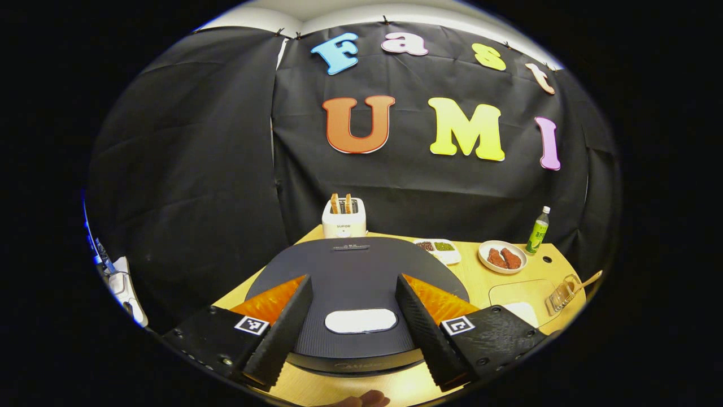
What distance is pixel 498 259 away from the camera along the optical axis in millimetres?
454

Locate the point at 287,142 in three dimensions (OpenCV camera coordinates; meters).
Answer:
(-0.329, -0.327, 0.734)

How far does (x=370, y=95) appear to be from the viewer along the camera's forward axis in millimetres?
647

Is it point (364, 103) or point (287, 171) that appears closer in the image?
point (364, 103)

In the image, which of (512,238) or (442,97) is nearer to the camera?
(442,97)

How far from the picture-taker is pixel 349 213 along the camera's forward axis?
580 mm

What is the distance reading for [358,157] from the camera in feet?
2.383

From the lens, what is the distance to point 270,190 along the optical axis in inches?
31.19

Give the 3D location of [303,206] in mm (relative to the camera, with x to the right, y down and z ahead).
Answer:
(-268, 5, 825)

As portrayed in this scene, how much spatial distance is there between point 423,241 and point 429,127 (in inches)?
20.53

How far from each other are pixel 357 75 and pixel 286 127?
435 mm

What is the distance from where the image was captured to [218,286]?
22.78 inches

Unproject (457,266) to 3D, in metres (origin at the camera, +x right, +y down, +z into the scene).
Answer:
(0.318, 0.226, 0.489)

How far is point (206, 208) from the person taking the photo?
53.9 centimetres

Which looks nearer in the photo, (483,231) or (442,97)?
(442,97)

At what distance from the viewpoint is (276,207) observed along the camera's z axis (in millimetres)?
835

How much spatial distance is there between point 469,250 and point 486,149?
19.18 inches

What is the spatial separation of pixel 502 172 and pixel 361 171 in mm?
653

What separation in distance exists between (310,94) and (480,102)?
791 mm

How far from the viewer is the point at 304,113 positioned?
69.8cm

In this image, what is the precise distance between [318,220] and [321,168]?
27.8 cm
